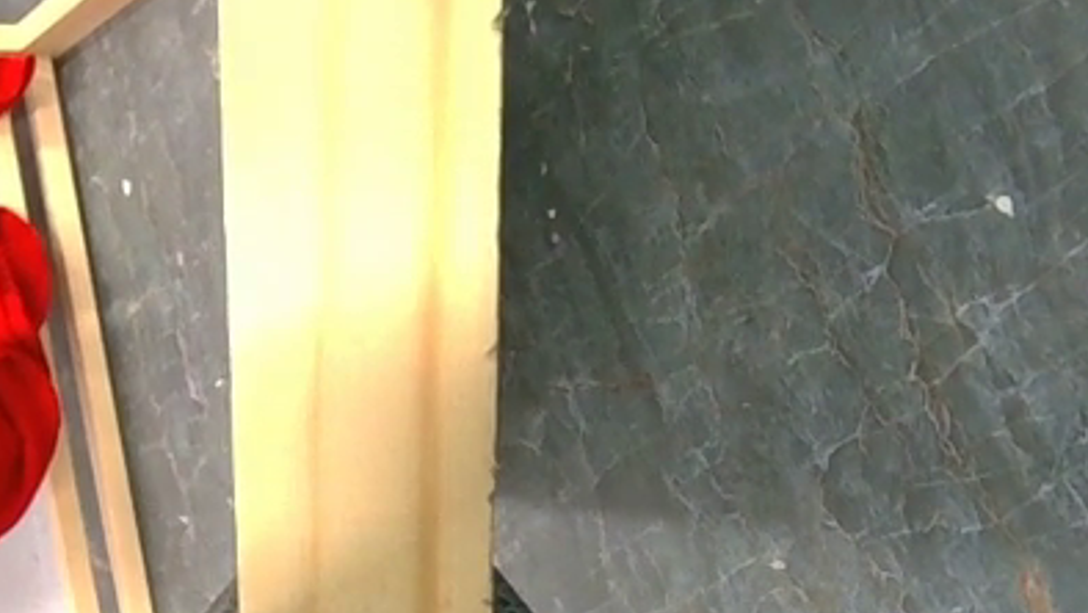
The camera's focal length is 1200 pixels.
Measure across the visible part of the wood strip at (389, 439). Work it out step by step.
Real size ≈ 2.0 cm
Edge pixels: (236, 439), (492, 439)
Apparent size = 492 - 236 = 256 px
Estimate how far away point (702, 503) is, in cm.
33.2
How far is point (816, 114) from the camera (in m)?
0.287
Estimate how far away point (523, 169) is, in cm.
36.2
